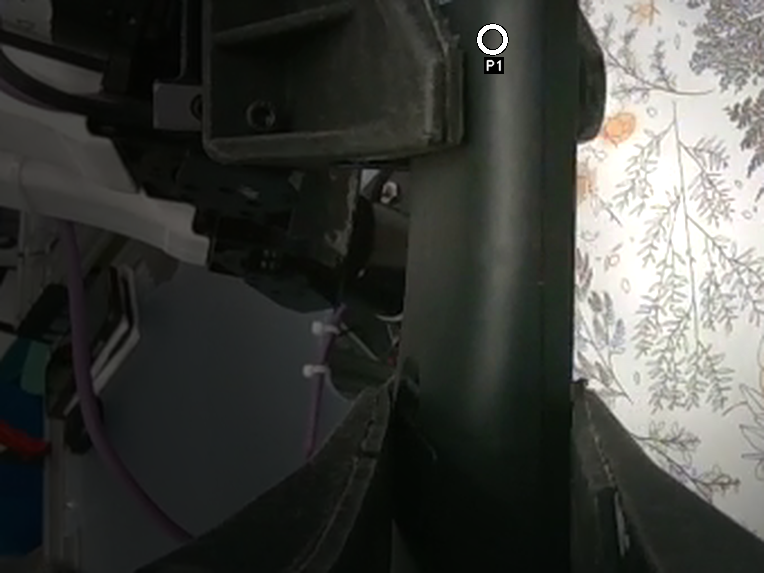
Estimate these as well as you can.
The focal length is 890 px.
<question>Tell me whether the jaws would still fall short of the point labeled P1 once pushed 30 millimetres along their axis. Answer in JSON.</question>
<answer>{"value": false}</answer>
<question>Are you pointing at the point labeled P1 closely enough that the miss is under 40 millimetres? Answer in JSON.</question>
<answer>{"value": false}</answer>
